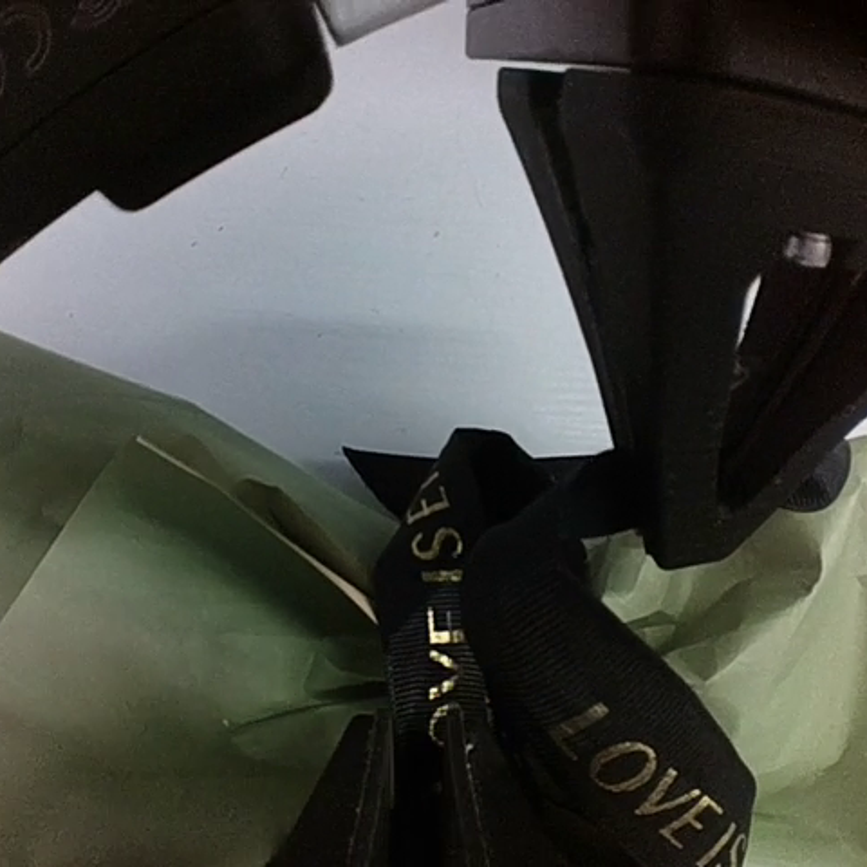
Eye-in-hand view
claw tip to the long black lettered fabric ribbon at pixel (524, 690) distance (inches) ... 1.1
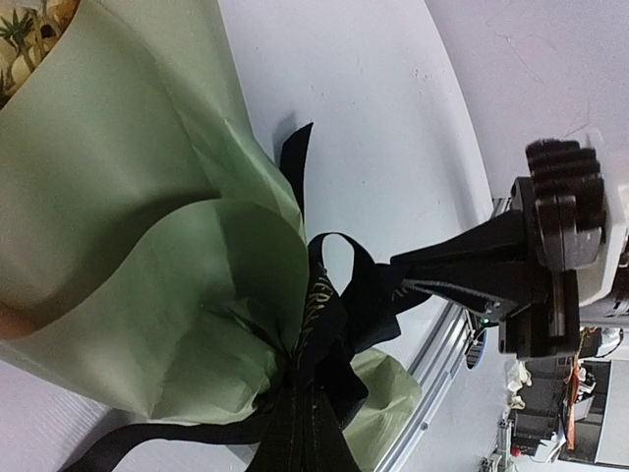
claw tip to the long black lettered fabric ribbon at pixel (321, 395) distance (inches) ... 0.5
